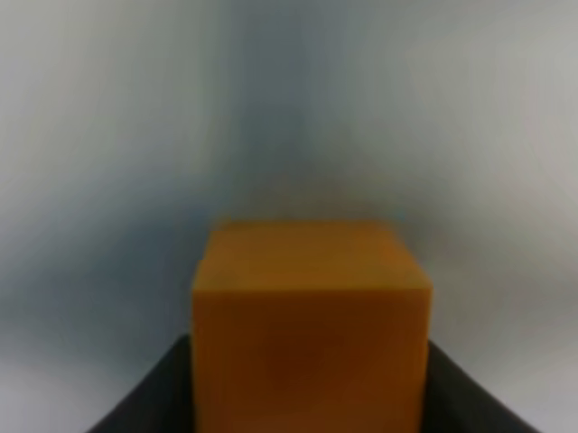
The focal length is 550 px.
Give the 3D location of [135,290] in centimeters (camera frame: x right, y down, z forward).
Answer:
(-3.8, 1.9, 13.7)

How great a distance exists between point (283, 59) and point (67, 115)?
50 mm

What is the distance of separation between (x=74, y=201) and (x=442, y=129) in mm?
88

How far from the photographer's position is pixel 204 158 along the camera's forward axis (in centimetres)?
12.8

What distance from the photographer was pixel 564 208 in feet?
0.445

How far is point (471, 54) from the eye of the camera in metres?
0.124

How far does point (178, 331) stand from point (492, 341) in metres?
0.082

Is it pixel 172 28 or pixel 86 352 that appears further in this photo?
pixel 86 352

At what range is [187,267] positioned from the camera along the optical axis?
0.137 meters

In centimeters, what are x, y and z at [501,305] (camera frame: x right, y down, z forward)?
(5.5, 2.4, 14.2)

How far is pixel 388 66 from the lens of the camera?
0.124m

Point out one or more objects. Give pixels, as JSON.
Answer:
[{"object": "orange cube", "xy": [309, 326]}]

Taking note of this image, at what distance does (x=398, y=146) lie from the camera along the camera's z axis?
5.10 inches

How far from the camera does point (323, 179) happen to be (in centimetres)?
13.1

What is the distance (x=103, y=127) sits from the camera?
12.5cm

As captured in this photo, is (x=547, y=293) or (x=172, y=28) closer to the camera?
(x=172, y=28)

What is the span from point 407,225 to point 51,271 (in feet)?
0.288
